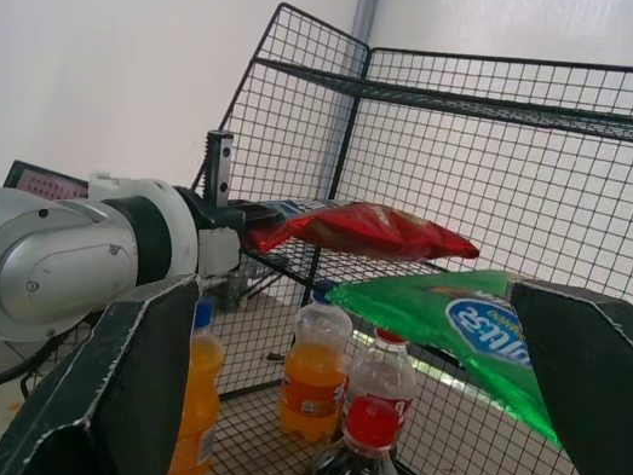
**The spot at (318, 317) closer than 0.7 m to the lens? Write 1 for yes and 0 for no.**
1

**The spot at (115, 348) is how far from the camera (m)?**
0.067 m

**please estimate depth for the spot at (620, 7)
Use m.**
0.640 m

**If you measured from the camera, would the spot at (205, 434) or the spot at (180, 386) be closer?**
The spot at (180, 386)

